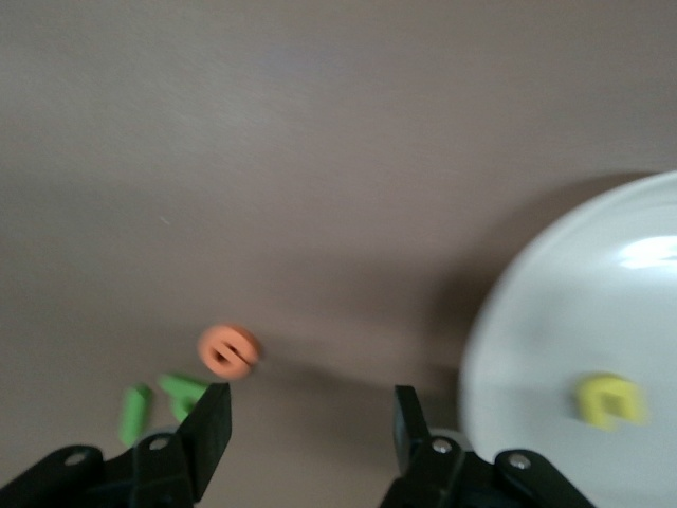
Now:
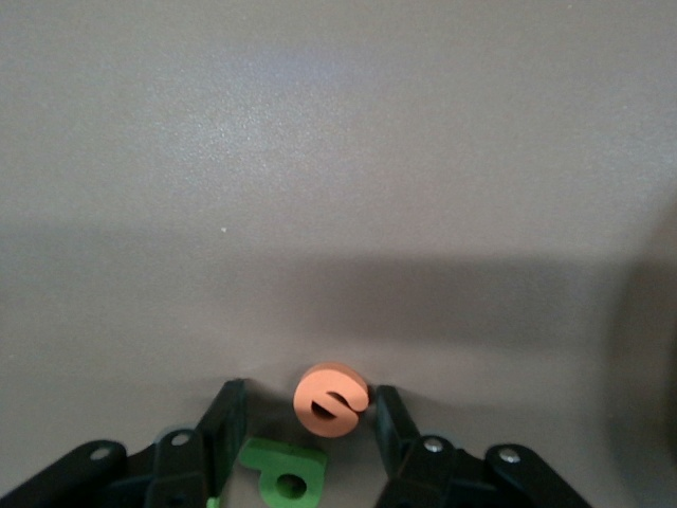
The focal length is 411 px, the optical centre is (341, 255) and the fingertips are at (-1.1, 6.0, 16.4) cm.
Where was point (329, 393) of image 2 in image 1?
[226, 345]
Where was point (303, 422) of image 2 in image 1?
[203, 361]
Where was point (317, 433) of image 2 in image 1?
[215, 371]
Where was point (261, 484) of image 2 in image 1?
[172, 403]
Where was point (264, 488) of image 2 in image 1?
[174, 406]
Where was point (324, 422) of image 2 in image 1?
[221, 365]
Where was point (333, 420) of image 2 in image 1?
[229, 366]
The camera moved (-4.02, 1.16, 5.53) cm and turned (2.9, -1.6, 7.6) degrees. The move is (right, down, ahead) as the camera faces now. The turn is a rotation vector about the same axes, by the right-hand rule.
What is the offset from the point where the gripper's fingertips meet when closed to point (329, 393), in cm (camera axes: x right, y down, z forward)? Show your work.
Same point in image 1: (226, 345)
Lens distortion: small
Corrected for the turn = (226, 345) rotated by (-2.9, 1.6, -7.6) degrees = (251, 380)
Disparity in x = 251 - 329 = -78 px
Pixels from centre = 251 - 341 = -90 px
Depth = (focal length * move right - pixels from centre * move ahead) / disparity = (411 * (-4.02) - (-90) * 5.53) / (-78) = (-1652.22 - (-497.7)) / (-78) = -1154.52 / (-78) = 14.8 cm
Right of the camera = (x - centre x) * depth / focal length = (329 - 341) * 14.8 / 411 = -0.4 cm
Down from the camera = (y - centre y) * depth / focal length = (393 - 255) * 14.8 / 411 = 5.0 cm
Offset = (right, down, depth) - fingertips = (-0.4, 5.0, 14.8) - (-1.1, 6.0, 16.4) = (0.7, -1.0, -1.6) cm
If I closed now, would that point be between the fingertips? maybe
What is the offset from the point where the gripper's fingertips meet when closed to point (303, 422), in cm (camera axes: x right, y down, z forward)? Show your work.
Same point in image 1: (203, 361)
Lens distortion: small
Corrected for the turn = (203, 361) rotated by (-2.9, 1.6, -7.6) degrees = (230, 399)
Disparity in x = 230 - 303 = -73 px
Pixels from centre = 230 - 341 = -111 px
Depth = (focal length * move right - pixels from centre * move ahead) / disparity = (411 * (-4.02) - (-111) * 5.53) / (-73) = (-1652.22 - (-613.83)) / (-73) = -1038.39 / (-73) = 14.2 cm
Right of the camera = (x - centre x) * depth / focal length = (303 - 341) * 14.2 / 411 = -1.3 cm
Down from the camera = (y - centre y) * depth / focal length = (422 - 255) * 14.2 / 411 = 5.8 cm
Offset = (right, down, depth) - fingertips = (-1.3, 5.8, 14.2) - (-1.1, 6.0, 16.4) = (-0.2, -0.2, -2.2) cm
If I closed now, would that point be between the fingertips? yes
